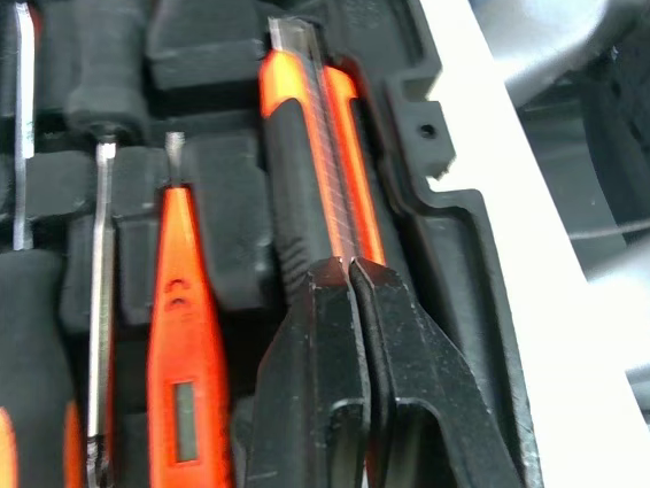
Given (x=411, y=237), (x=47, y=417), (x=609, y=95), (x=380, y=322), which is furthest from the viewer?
(x=609, y=95)

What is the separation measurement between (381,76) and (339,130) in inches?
0.86

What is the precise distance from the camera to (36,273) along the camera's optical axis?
11.1cm

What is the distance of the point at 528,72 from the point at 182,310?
355 mm

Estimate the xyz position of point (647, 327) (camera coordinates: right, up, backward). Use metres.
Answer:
(0.215, -0.056, -0.306)

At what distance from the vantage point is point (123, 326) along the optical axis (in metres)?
0.114

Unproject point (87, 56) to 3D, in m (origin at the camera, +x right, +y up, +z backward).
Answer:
(-0.072, 0.057, -0.133)

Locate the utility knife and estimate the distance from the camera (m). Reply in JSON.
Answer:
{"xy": [316, 169], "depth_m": 0.122}

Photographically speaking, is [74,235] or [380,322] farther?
[74,235]

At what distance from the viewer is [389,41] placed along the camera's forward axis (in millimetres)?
140

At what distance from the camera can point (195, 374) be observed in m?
0.105

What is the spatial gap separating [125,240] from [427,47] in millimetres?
102

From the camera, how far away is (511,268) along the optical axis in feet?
0.465

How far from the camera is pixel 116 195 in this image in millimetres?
119

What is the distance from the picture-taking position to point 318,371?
2.42 inches

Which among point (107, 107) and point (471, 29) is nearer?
point (107, 107)

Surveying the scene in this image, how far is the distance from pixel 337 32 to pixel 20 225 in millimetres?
109

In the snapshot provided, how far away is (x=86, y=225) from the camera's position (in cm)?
11.9
